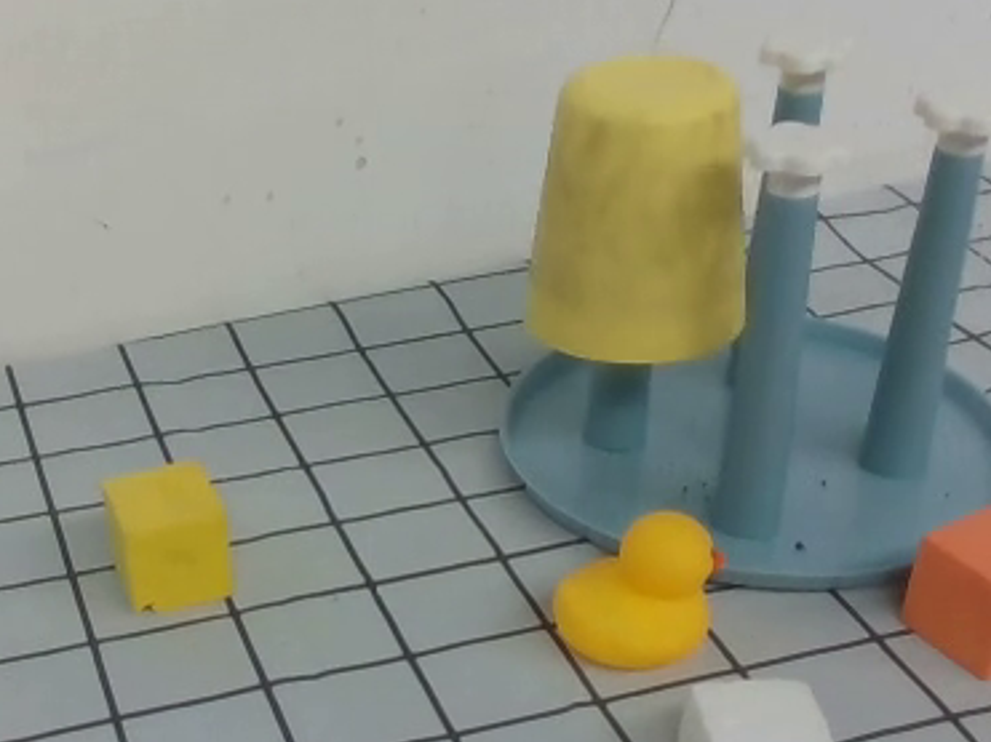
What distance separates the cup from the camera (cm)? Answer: 53.2 centimetres
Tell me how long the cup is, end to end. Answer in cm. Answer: 10.3 centimetres
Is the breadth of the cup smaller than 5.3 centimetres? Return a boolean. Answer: false
